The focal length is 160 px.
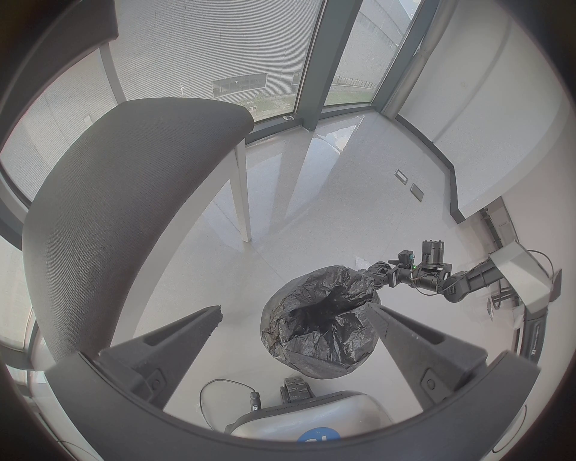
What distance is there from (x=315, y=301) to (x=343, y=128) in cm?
129.2

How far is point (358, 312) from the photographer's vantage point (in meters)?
0.278

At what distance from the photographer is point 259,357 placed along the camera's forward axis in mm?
401

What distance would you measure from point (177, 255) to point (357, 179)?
0.938m

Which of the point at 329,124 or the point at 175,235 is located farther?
the point at 329,124

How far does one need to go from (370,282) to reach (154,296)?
0.654m

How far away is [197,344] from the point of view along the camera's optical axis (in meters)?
0.065

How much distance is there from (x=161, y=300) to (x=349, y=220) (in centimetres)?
81.0

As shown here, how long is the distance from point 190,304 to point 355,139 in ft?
4.567

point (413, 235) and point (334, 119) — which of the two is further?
point (334, 119)

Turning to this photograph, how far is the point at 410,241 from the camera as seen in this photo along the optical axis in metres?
0.715

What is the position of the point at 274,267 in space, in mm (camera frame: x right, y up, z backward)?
(-48, -126, -533)

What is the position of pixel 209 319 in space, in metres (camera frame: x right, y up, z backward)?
(-0.048, -0.054, -0.081)

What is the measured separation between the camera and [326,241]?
2.012 ft

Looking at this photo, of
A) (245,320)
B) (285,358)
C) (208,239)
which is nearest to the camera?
(285,358)

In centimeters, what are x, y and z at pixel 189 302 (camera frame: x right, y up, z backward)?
(-32.1, -23.2, -42.6)

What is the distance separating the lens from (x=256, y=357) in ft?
1.307

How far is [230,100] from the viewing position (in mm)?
560

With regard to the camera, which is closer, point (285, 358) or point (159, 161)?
point (159, 161)

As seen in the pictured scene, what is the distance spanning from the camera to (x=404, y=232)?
28.73 inches

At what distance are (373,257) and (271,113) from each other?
967mm

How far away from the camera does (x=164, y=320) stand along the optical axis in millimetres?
380

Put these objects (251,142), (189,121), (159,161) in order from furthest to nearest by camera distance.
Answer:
(251,142) > (189,121) > (159,161)
